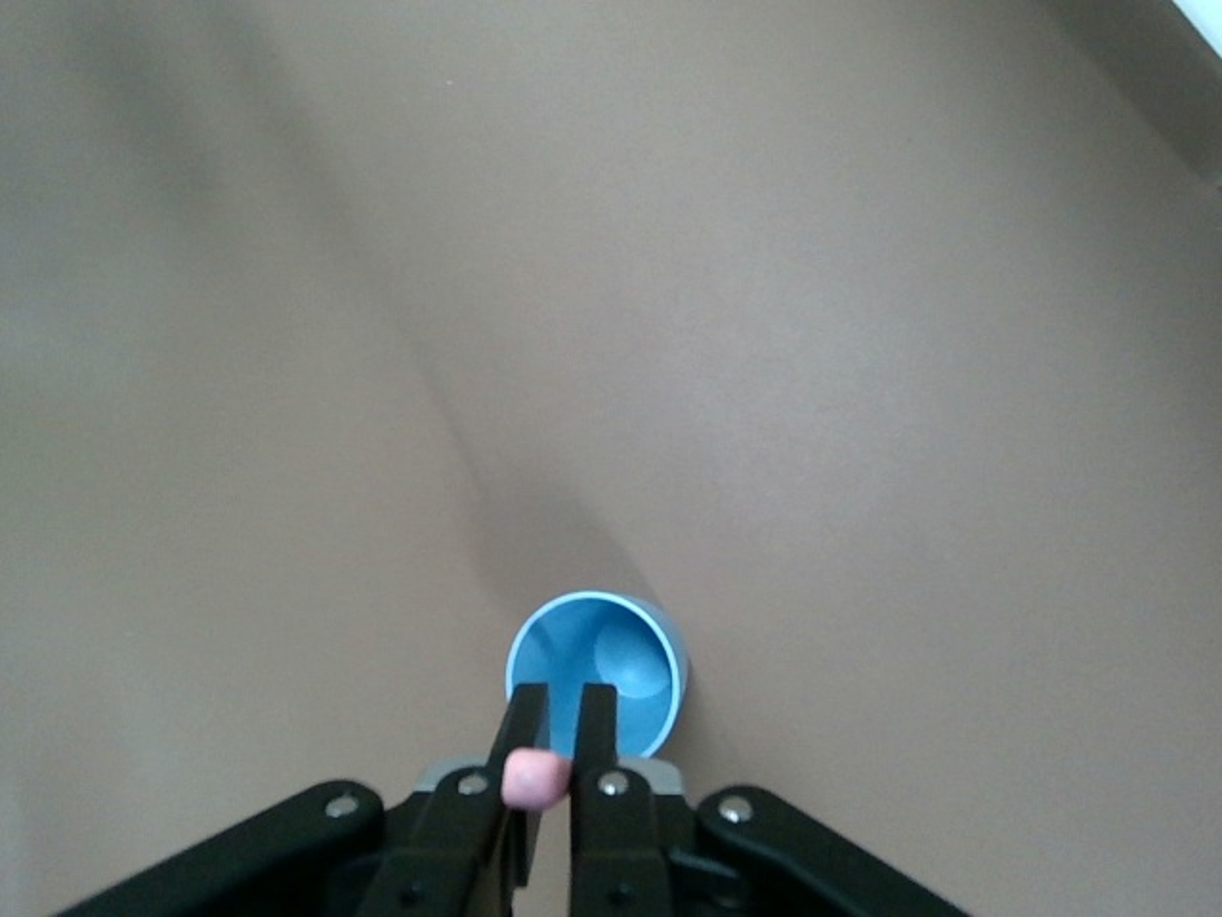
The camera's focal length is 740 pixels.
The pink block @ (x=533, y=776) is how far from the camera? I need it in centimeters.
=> Around 12.1 centimeters.
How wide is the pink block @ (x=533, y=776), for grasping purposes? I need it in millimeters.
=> Around 11 millimeters.
